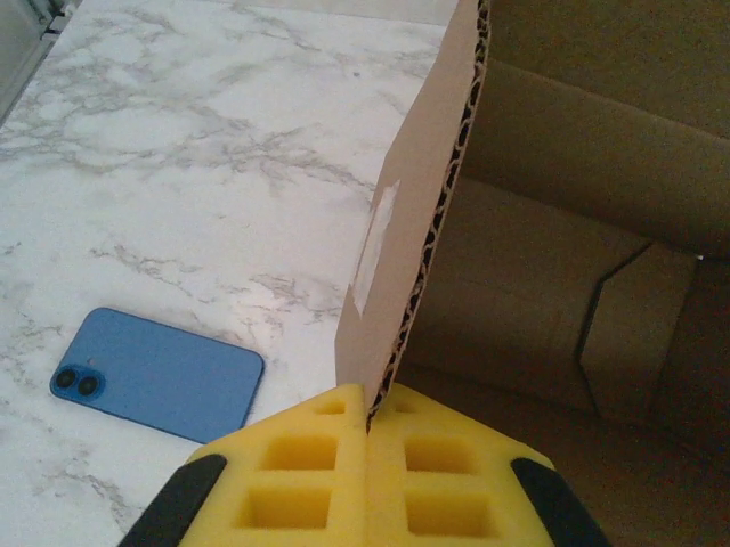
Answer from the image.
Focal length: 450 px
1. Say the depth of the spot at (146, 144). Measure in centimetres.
42.3 cm
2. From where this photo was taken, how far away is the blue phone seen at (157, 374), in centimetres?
32.6 cm
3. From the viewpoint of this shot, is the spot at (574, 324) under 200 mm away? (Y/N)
N
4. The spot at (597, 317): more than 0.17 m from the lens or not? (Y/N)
Y
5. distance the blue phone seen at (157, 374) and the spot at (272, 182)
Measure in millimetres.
188 mm
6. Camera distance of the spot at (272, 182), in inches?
15.9 in
